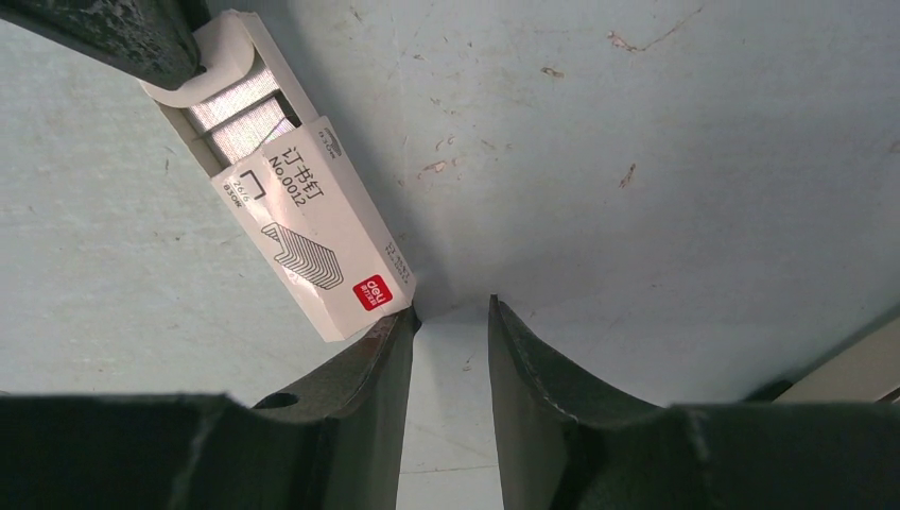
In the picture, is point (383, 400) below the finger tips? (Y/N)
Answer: Y
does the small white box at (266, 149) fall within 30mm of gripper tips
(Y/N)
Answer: N
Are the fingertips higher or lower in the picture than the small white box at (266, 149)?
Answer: lower
